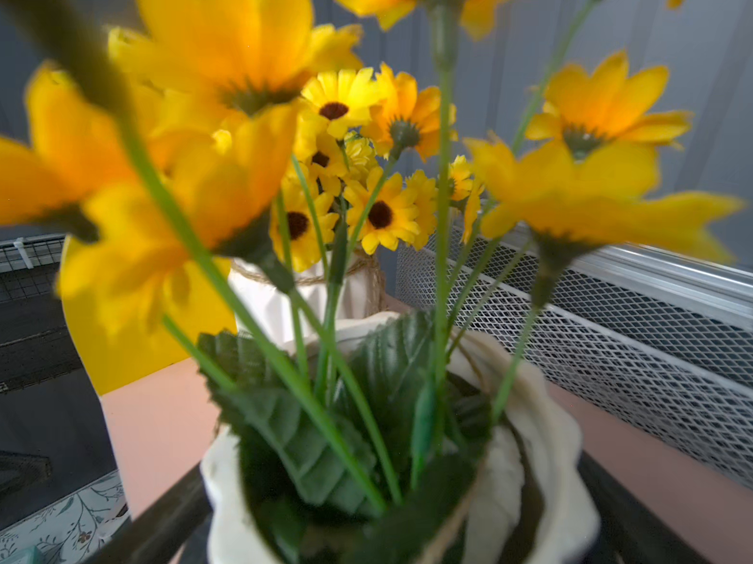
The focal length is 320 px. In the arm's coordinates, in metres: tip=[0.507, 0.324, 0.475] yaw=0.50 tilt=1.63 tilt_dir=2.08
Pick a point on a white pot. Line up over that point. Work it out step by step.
White pot: at (552, 436)
Where the gripper would land: (404, 462)
Gap right in the picture ~ 0.031 m
Gap up in the picture ~ -0.014 m, ignoring height (the point only appears above the landing spot because of the viewpoint)
Picture right, in the arm's axes = (cos(yaw), sin(yaw)) = (cos(0.50), sin(0.50)) = (0.878, 0.479)
Picture up, in the arm's axes = (-sin(yaw), cos(yaw)) = (-0.479, 0.878)
Move = gap right * picture right + gap up * picture up = 0.031 * (0.878, 0.479) + (-0.014) * (-0.479, 0.878) = (0.034, 0.003) m
New position = tip + move = (0.507, 0.324) + (0.034, 0.003) = (0.541, 0.327) m
Distance to move = sqrt(0.034**2 + 0.003**2) = 0.034 m
Lined up before the move (within 0.02 m)? 0.034 >= 0.02, so no
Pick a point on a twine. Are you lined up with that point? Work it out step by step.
Twine: at (375, 270)
Where the gripper would land: (404, 462)
Gap right in the picture ~ -0.019 m
Gap up in the picture ~ 0.109 m
Picture right, in the arm's axes = (cos(yaw), sin(yaw)) = (cos(0.50), sin(0.50)) = (0.878, 0.479)
Picture up, in the arm's axes = (-sin(yaw), cos(yaw)) = (-0.479, 0.878)
Move = gap right * picture right + gap up * picture up = -0.019 * (0.878, 0.479) + 0.109 * (-0.479, 0.878) = (-0.069, 0.087) m
New position = tip + move = (0.507, 0.324) + (-0.069, 0.087) = (0.438, 0.411) m
Distance to move = sqrt((-0.069)**2 + 0.087**2) = 0.111 m
Lined up (within 0.02 m)? 0.111 >= 0.02, so no
